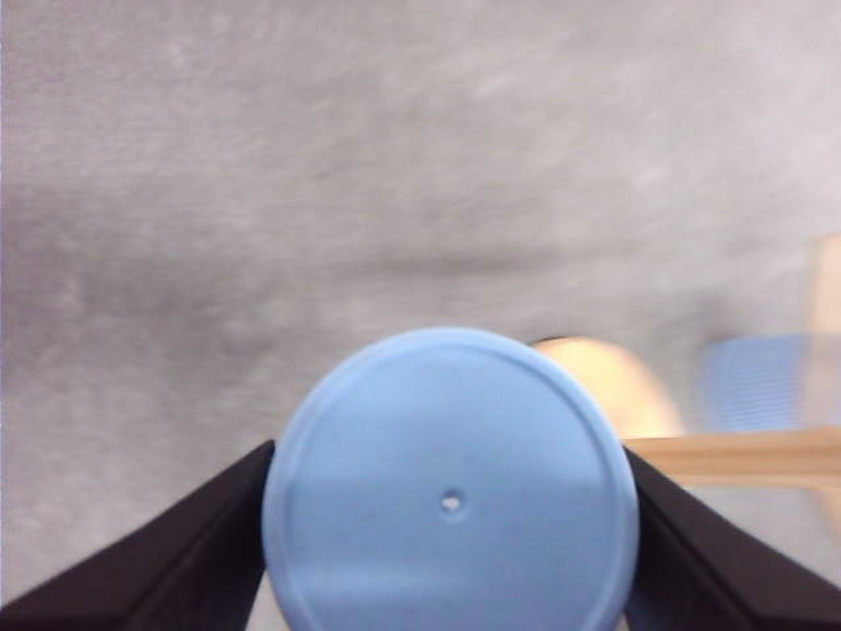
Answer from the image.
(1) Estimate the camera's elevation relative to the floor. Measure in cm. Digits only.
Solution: 28.1
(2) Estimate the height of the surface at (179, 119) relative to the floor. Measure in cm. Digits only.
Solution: 0.0
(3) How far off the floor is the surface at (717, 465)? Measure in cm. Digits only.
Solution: 9.6
